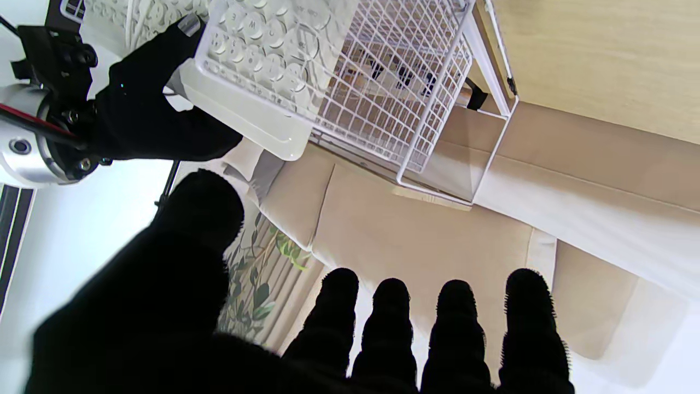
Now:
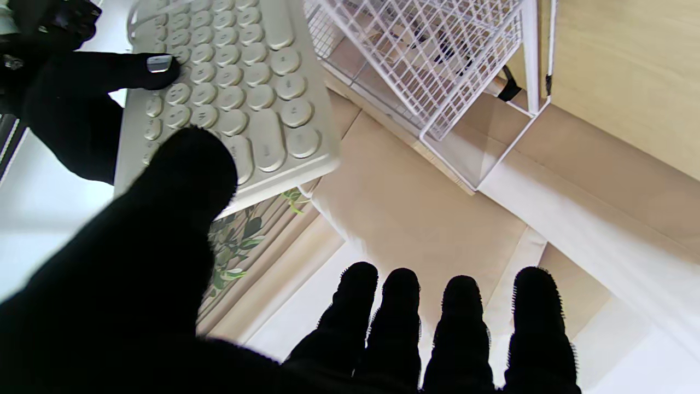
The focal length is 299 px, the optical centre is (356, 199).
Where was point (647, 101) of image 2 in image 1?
[613, 82]
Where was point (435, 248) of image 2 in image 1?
[447, 271]
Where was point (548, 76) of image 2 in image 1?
[509, 79]
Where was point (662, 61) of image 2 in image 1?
[615, 45]
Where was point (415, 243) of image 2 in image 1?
[427, 271]
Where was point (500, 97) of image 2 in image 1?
[469, 107]
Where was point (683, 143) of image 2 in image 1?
[662, 111]
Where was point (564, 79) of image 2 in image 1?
[525, 78]
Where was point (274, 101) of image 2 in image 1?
moved
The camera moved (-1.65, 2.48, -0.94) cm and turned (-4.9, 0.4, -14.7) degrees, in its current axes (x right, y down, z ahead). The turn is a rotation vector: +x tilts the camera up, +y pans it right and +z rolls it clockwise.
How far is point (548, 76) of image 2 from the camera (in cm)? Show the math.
In image 1: (509, 79)
Lens distortion: small
With the camera's turn undone = (509, 79) rotated by (4.9, -0.4, 14.7) degrees = (541, 94)
Parallax in y = 94 - 76 = 18 px
Pixels from centre = 94 - 199 = -105 px
Depth = (focal length · move down - pixels from centre · move ahead) / parallax = (299 · 2.48 - (-105) · (-0.94)) / 18 = (741.52 - 98.7) / 18 = 642.82 / 18 = 35.7 cm
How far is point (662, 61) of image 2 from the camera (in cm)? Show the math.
In image 1: (615, 45)
Lens distortion: too large to triangulate
Depth ≈ 22.7 cm
